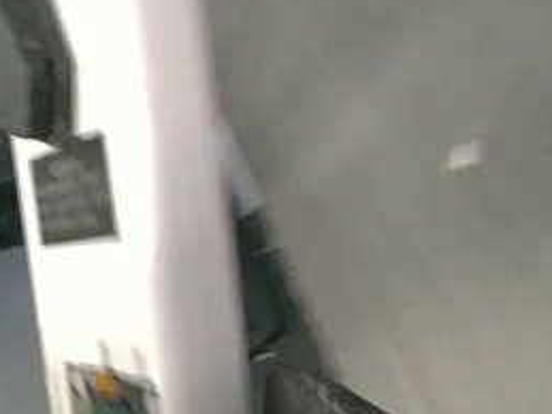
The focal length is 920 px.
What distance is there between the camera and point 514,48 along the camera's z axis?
405mm

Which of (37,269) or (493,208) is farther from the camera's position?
(493,208)

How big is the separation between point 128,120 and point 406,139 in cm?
30.5

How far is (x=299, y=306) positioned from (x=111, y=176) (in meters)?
0.32

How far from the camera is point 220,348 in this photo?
0.14 m

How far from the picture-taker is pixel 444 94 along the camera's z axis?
424 millimetres

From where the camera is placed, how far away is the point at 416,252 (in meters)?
0.41

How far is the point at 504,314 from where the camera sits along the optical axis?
379 millimetres

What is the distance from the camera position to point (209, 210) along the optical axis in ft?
0.45

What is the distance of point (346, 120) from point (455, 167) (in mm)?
68

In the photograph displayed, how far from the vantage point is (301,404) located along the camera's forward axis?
0.13 metres

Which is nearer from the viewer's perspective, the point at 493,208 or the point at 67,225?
the point at 67,225

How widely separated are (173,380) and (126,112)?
0.04m

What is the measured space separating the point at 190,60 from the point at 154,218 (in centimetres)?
2.4

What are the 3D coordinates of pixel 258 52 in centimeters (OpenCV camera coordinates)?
(-1.2, -8.3, 51.5)

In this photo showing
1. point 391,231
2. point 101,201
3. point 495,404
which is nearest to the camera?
point 101,201

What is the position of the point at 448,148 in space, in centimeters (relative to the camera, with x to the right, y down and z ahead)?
(6.8, -2.4, 41.4)

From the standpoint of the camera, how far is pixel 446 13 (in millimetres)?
433

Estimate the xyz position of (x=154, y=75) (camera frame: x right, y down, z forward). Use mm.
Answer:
(-18, -19, 135)

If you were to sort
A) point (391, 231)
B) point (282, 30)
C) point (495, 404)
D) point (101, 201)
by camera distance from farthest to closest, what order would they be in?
1. point (282, 30)
2. point (391, 231)
3. point (495, 404)
4. point (101, 201)

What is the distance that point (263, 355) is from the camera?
1.497 ft

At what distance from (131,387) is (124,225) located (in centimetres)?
2.5

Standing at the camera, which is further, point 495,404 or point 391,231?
point 391,231
